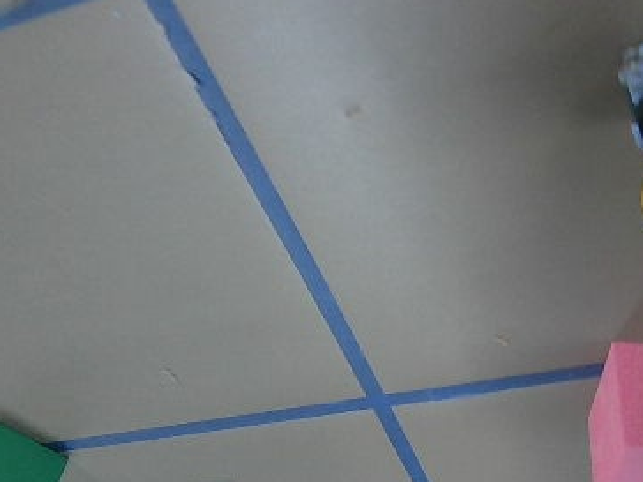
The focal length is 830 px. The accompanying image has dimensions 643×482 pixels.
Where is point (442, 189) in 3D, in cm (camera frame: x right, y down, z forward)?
(4.9, -2.1, 33.3)

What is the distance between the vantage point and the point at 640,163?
1.009 feet

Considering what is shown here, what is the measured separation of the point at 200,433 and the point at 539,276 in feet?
0.724

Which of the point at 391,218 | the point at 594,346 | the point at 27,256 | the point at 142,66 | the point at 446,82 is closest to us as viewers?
the point at 446,82

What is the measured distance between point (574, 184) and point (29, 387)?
0.315 meters

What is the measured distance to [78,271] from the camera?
401mm

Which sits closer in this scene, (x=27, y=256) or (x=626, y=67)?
(x=626, y=67)

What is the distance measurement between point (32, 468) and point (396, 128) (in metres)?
0.313

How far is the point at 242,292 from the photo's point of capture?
39.1 cm

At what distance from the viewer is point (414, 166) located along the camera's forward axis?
329mm

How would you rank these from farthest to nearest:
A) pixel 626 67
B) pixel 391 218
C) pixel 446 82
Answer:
1. pixel 391 218
2. pixel 446 82
3. pixel 626 67

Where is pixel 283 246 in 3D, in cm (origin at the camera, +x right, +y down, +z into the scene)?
(-1.6, 0.2, 36.8)

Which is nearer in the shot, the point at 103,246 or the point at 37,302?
the point at 103,246

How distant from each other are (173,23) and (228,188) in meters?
0.072

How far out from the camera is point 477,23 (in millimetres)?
285

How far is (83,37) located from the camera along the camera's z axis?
0.319m

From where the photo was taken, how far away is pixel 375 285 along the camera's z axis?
1.227ft

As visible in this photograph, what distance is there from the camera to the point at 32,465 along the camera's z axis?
0.492m

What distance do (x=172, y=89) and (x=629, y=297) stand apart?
0.209m

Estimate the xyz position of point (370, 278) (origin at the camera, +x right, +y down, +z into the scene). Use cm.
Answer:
(2.2, 1.7, 37.1)

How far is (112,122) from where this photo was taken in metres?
0.342

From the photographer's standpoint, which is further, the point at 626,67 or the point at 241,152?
the point at 241,152

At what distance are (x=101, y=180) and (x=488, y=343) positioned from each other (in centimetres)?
18.7
